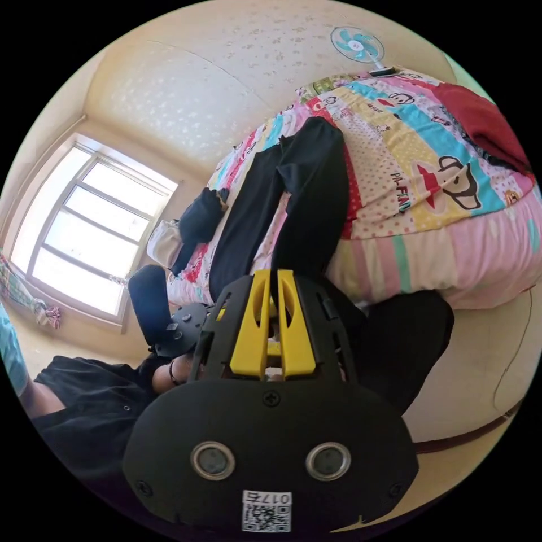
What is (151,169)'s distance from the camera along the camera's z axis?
139.4cm

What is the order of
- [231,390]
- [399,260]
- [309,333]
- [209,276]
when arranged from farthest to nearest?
[209,276], [399,260], [309,333], [231,390]

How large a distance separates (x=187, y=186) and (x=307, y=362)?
2351 millimetres

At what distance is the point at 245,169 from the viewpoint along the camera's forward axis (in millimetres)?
810

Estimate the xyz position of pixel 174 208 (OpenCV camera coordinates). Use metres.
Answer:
(-1.145, -0.839, 1.629)

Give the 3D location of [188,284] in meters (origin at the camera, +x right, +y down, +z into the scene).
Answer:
(-0.418, 0.035, 0.762)

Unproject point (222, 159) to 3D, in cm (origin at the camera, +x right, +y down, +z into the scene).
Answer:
(-54.7, -140.8, 153.9)

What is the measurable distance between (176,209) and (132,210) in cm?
58.2

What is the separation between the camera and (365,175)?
283 millimetres

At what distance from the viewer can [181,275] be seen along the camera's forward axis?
2.881 feet

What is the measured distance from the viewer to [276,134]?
76.1cm

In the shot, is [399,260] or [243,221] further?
[243,221]

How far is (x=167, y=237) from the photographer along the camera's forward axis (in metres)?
0.78

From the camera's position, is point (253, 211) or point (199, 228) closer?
point (253, 211)

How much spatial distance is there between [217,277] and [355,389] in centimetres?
54.8

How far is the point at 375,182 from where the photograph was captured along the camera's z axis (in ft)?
0.85

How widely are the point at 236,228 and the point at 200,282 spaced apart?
11.27 inches

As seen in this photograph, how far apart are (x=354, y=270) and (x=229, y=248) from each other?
16.68 inches

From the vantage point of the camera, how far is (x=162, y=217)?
153.7cm

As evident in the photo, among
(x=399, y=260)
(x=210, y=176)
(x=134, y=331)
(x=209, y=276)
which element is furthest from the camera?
(x=210, y=176)

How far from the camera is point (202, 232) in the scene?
28.76 inches

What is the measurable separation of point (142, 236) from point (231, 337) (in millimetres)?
2096

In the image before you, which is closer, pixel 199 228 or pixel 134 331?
pixel 199 228
